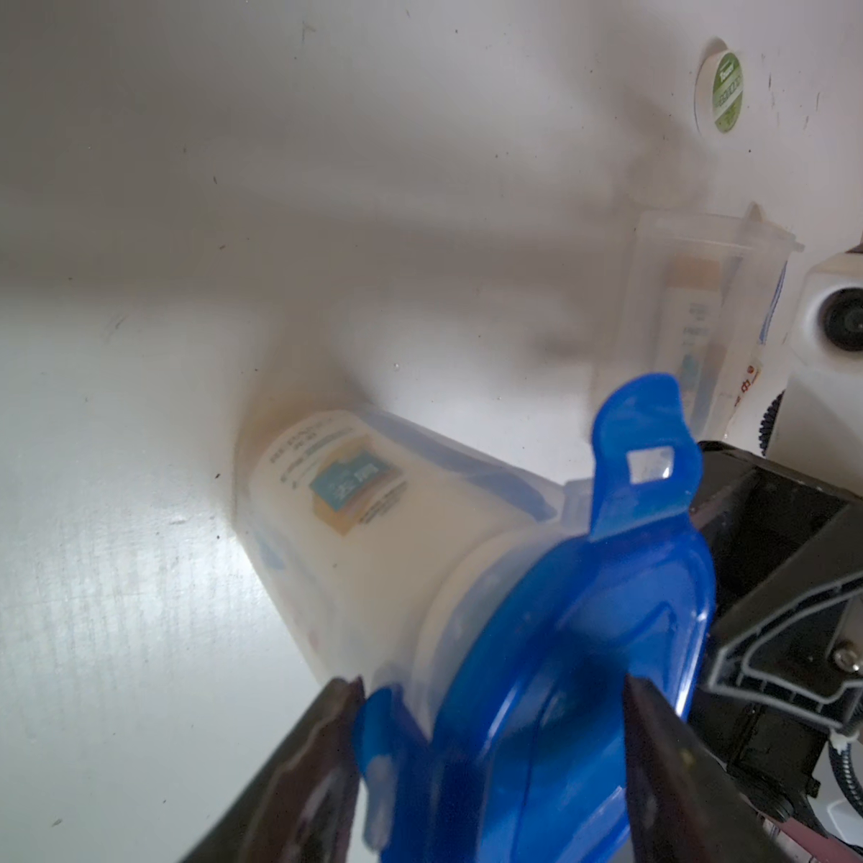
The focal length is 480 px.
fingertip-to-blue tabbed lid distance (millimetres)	15
